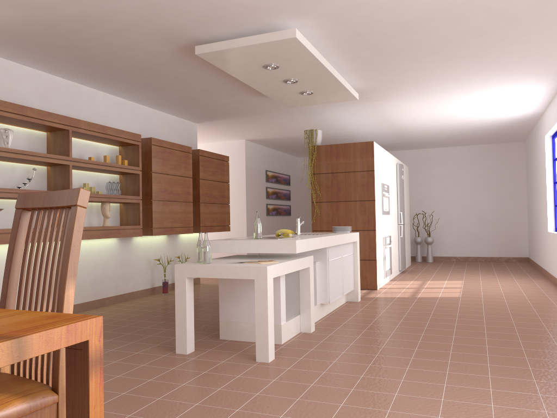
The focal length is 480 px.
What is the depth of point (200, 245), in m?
3.645
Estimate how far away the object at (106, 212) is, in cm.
532.9
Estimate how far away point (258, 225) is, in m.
4.029
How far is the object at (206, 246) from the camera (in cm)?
354.8
